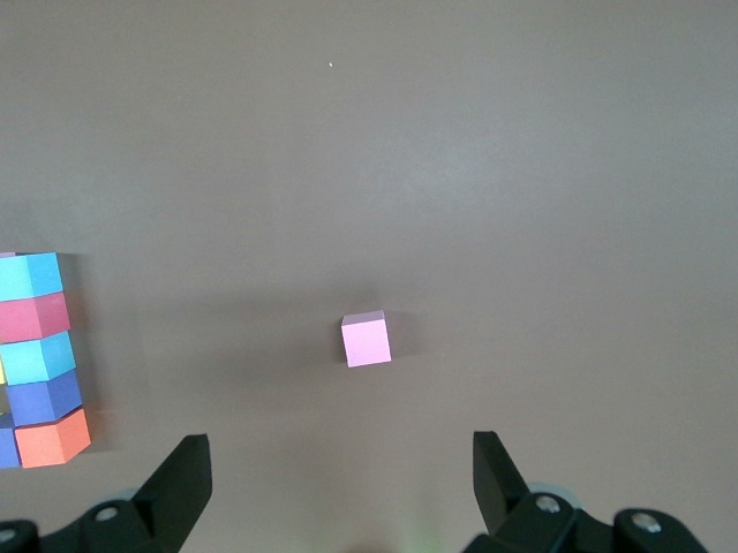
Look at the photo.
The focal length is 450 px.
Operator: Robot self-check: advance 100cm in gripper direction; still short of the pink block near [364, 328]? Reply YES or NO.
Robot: NO
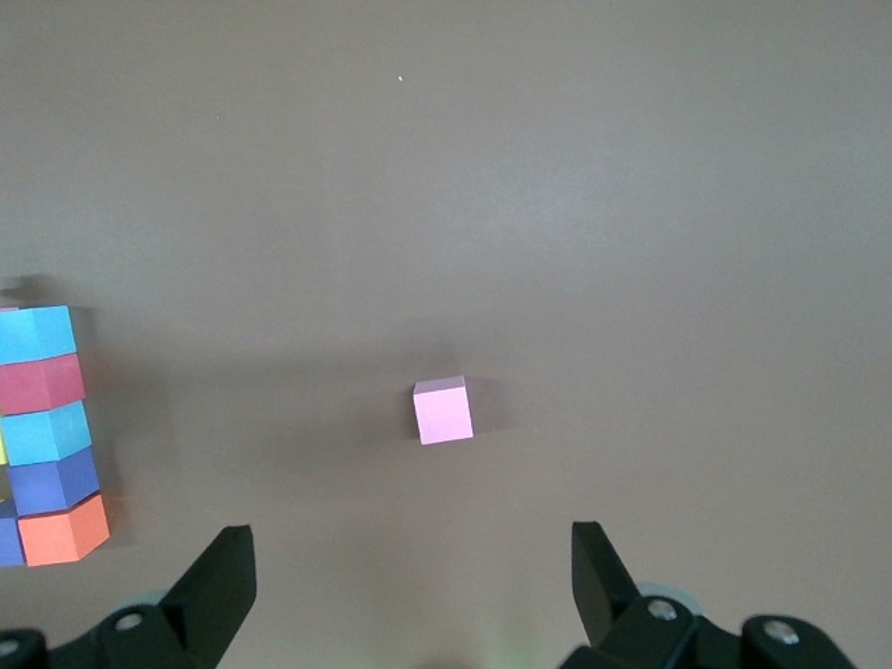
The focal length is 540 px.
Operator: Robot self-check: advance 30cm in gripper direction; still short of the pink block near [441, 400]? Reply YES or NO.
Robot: YES
